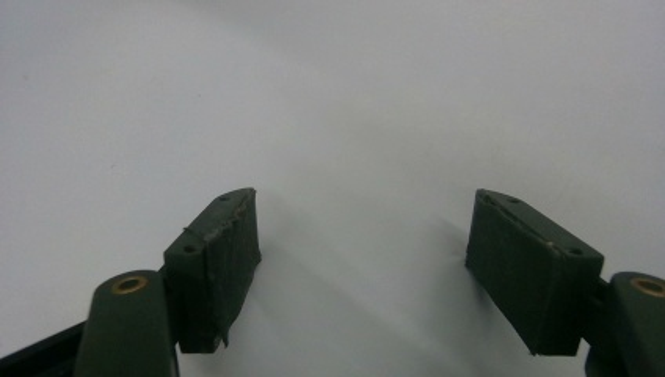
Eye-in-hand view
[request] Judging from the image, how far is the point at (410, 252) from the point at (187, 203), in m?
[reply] 0.077 meters.
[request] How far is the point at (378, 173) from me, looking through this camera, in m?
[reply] 0.125 meters.
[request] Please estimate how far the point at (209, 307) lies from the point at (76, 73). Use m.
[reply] 0.140 meters.
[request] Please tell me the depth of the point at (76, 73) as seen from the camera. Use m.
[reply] 0.148 meters.
